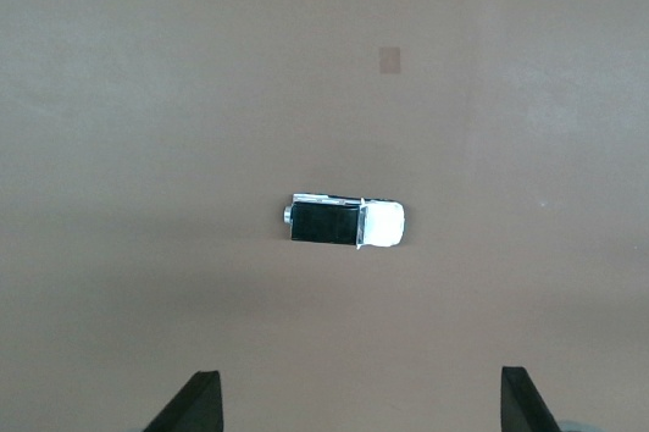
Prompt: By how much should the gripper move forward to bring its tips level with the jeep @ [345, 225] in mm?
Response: Approx. 346 millimeters

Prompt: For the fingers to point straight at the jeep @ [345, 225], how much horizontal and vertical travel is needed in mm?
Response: Left by 42 millimeters and up by 4 millimeters

